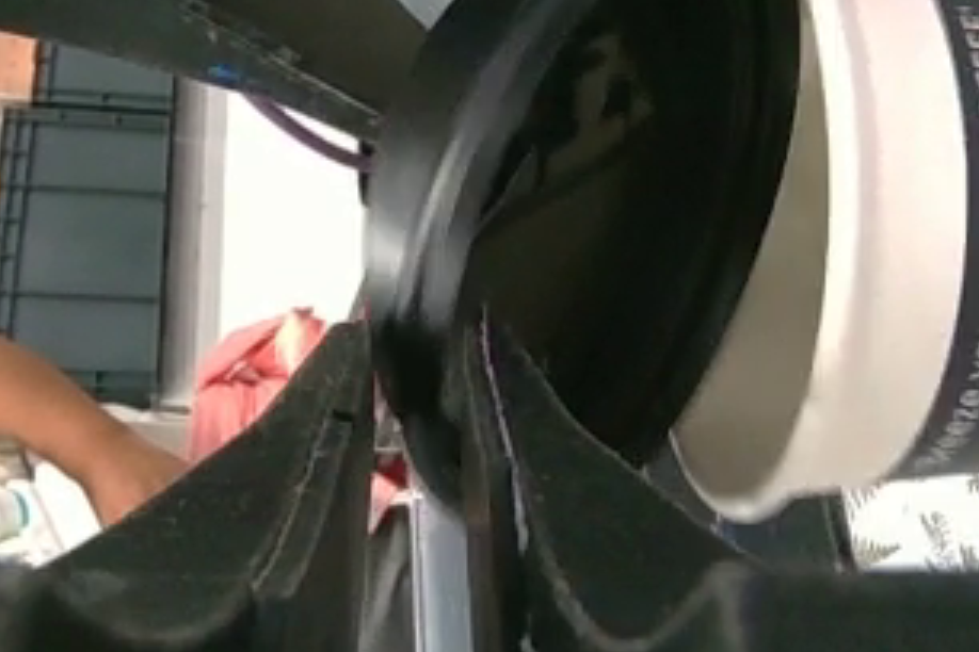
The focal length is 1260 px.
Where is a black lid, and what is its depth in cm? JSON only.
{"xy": [590, 126], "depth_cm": 15.6}
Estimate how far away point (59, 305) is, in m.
2.416
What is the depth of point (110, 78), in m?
2.641
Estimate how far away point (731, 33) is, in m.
0.154
